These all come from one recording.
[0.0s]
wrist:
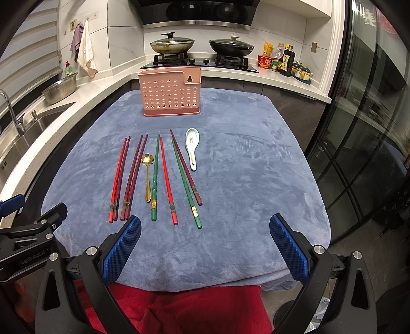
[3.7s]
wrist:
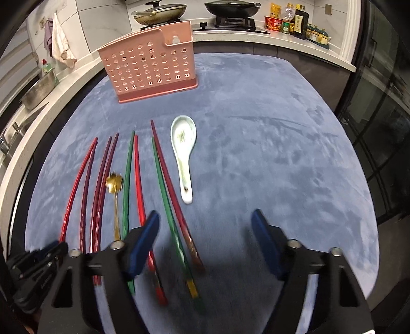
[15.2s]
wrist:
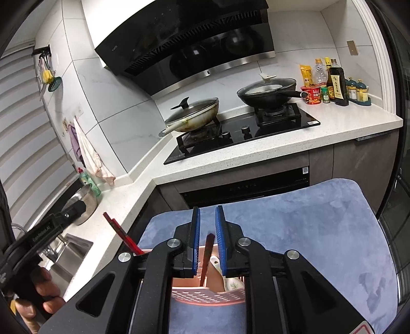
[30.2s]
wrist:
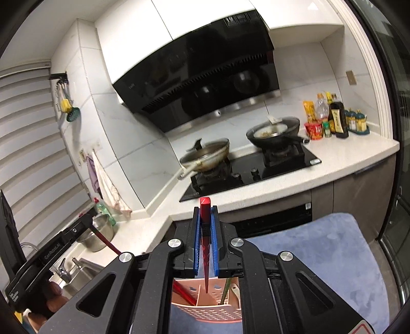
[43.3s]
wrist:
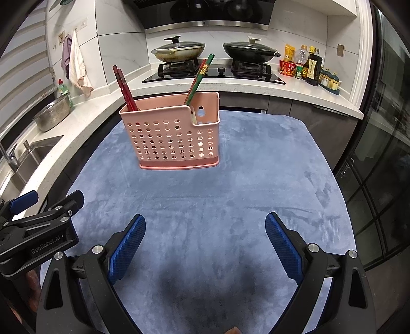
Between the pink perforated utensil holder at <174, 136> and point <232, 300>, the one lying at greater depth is the pink perforated utensil holder at <174, 136>.
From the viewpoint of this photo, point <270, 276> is 7.5 inches away.
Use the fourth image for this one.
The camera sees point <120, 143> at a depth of 30.1 inches.
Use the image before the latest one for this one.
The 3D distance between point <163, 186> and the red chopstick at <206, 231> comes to 37.8 inches.
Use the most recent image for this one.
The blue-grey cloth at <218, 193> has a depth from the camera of 11.8 inches.
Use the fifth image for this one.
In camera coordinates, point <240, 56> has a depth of 27.5 inches.
